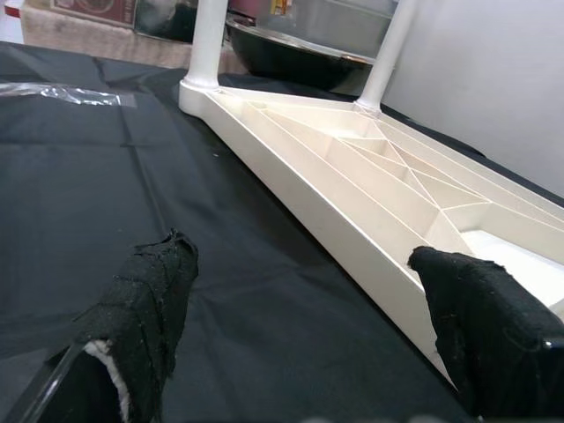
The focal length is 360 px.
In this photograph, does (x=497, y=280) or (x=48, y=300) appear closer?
(x=497, y=280)

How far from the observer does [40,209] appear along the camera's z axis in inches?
9.06

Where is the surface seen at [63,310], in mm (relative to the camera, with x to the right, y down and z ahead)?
(-110, 50, 172)

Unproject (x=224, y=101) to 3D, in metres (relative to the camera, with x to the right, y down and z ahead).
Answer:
(-0.080, -0.136, 0.448)

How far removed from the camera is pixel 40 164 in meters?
0.274

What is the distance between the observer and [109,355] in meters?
0.057

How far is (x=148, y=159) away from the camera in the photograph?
1.073ft

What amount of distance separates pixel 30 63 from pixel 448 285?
57.6 centimetres

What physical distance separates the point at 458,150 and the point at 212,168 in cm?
54.8

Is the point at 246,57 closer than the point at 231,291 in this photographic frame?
No

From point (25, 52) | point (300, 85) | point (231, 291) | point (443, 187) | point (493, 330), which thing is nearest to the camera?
point (493, 330)

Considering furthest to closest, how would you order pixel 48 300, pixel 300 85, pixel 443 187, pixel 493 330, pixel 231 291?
1. pixel 300 85
2. pixel 443 187
3. pixel 231 291
4. pixel 48 300
5. pixel 493 330

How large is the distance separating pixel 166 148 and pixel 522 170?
66.4 centimetres

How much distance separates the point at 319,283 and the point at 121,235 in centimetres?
13.6

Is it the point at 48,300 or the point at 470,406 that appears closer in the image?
the point at 470,406

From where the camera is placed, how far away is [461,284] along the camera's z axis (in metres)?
0.081

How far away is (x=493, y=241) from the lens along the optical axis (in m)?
0.347

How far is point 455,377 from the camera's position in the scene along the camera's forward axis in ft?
0.263

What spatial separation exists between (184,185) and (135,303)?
0.826ft

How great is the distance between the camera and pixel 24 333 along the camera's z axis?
158mm

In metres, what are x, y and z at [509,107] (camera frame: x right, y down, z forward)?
(0.436, -0.201, 0.695)

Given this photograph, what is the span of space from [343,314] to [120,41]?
0.909 m

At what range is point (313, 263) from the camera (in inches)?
10.40
